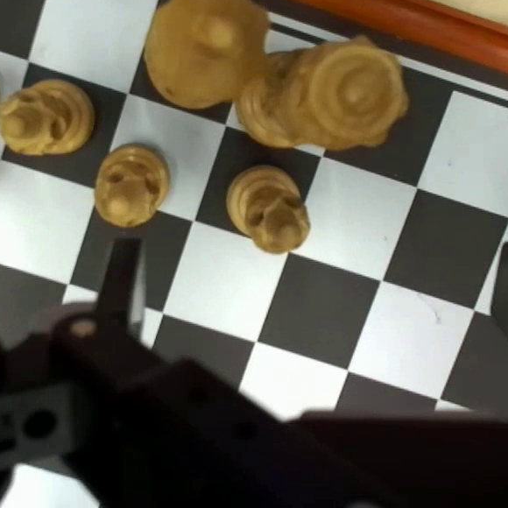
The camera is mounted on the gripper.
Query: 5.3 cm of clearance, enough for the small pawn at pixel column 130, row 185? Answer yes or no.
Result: Yes
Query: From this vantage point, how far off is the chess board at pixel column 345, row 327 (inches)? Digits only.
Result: 10.3
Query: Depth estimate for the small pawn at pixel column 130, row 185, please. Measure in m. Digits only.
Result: 0.216
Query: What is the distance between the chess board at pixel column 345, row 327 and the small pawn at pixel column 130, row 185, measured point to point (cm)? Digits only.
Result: 10.9
